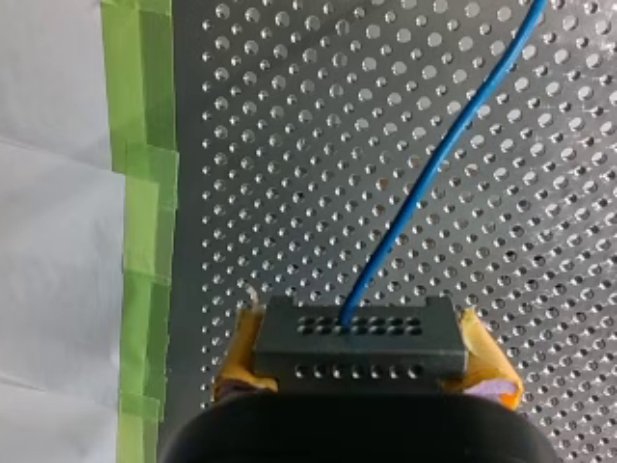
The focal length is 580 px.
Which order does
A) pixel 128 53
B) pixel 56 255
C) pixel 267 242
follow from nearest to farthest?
pixel 128 53, pixel 267 242, pixel 56 255

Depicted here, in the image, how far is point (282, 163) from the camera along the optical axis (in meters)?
0.42

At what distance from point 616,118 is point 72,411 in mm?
528

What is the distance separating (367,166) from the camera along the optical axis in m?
0.41

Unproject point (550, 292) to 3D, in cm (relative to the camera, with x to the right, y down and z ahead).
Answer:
(18.0, 4.5, 42.0)

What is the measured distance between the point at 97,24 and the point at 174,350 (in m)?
0.26

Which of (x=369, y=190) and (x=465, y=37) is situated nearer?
(x=465, y=37)

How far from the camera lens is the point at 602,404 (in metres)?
0.45

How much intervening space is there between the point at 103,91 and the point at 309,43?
15.5 centimetres

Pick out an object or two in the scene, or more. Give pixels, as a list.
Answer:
- dark grey connector (361, 338)
- blue cable (442, 155)

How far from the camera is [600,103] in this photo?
364mm

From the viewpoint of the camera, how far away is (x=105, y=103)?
0.43 metres

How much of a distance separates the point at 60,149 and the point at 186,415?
10.00 inches

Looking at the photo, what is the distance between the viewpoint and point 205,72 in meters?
0.41

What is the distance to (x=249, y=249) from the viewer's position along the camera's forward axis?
0.46 meters

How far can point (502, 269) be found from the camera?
420 mm

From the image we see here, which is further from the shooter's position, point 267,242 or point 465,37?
point 267,242

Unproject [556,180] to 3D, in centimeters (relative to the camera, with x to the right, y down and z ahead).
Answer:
(17.1, -3.5, 39.2)
